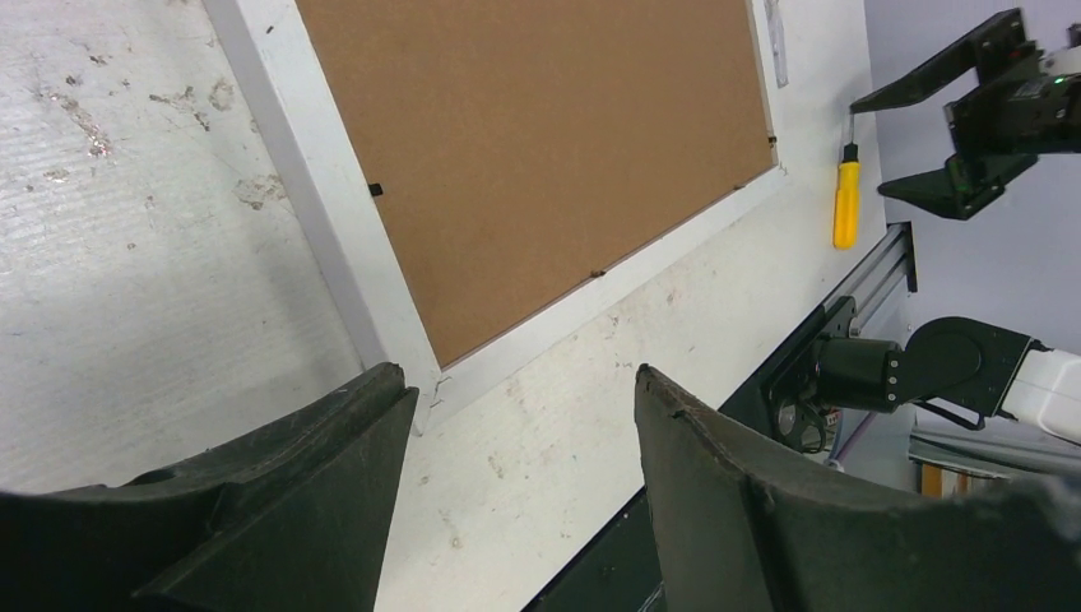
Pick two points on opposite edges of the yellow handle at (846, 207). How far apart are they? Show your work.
Real size ~ 8.2 cm
Endpoints: (844, 249), (850, 162)
Size in pixels = sqrt((850 - 844)**2 + (249 - 162)**2) = 87 px
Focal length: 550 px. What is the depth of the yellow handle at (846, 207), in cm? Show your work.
Distance from the camera = focal length * real size / size in pixels = 550 * 8.2 / 87 = 51.8 cm
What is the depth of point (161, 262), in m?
0.17
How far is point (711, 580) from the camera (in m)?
0.08
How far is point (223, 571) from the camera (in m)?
0.06
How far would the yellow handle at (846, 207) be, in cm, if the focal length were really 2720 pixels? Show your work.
Distance from the camera = focal length * real size / size in pixels = 2720 * 8.2 / 87 = 256.4 cm
